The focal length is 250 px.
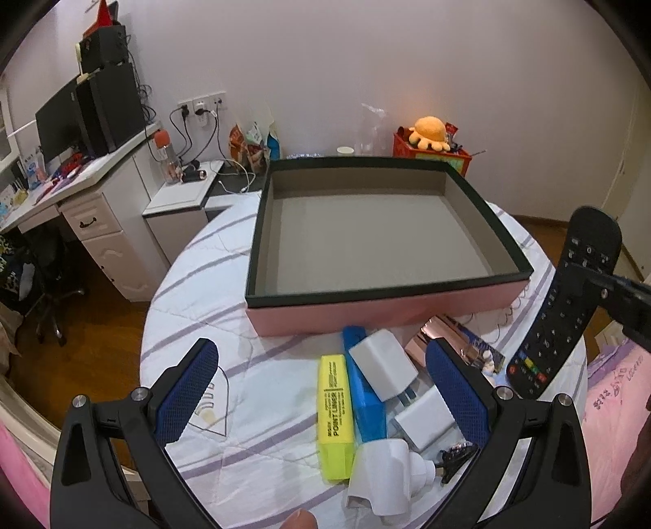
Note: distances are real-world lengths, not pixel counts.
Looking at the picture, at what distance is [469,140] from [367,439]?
1.430 m

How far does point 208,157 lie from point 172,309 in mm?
1103

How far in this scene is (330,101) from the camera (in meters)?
0.931

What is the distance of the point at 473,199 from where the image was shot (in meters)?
0.287

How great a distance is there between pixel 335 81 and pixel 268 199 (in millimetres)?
920

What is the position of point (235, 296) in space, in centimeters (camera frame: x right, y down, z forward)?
(-8.6, 2.9, 24.7)

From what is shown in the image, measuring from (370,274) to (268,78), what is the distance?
1034 mm

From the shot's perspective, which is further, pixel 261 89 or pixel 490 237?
pixel 261 89

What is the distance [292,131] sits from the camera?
1.032m

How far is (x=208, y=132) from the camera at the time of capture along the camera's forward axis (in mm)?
976

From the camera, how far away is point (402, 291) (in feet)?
0.610

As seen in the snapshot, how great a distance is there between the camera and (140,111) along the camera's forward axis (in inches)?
29.30

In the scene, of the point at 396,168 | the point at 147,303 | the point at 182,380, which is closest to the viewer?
the point at 182,380

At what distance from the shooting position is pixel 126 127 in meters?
0.685

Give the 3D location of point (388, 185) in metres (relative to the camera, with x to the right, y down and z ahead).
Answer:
(0.107, -0.128, 0.365)

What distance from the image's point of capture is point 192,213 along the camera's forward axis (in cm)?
88.9

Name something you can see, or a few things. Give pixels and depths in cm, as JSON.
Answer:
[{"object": "pink tray", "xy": [378, 313], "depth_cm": 20.4}, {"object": "yellow highlighter", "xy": [335, 410], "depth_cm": 16.4}]

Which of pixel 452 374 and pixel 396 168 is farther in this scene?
pixel 396 168
